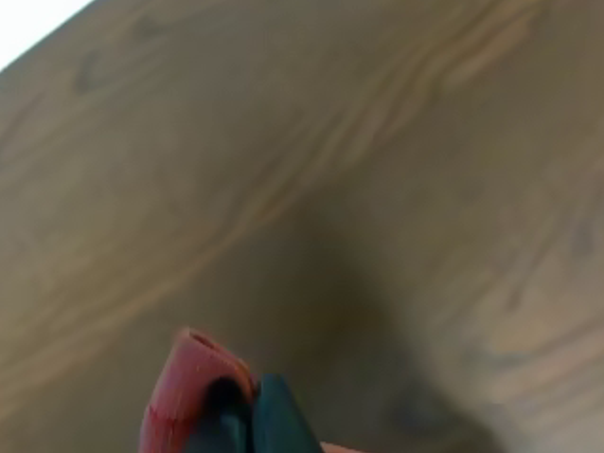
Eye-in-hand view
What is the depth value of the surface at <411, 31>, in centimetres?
58.2
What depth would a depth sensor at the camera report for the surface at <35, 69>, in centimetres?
65.6
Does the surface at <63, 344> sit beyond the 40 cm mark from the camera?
yes
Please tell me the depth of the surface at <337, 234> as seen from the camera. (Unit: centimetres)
54.5
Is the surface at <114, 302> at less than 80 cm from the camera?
yes
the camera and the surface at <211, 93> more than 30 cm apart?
yes
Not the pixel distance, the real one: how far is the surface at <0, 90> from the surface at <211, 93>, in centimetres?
25.5
